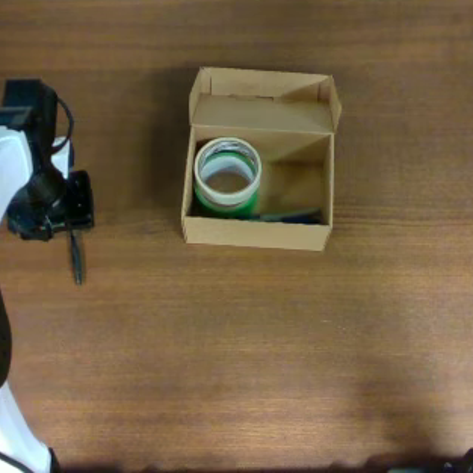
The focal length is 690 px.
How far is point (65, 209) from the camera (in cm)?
82.4
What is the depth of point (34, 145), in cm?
68.4
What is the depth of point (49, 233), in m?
0.839
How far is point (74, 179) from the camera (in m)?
0.846
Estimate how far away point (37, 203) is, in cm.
78.5
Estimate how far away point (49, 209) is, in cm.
79.7
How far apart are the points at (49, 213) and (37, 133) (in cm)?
15.2
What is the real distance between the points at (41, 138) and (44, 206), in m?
0.125
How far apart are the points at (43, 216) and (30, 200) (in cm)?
4.7
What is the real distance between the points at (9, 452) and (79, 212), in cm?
30.5
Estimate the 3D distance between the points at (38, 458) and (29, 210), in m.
0.274
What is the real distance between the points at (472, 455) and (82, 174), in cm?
54.3
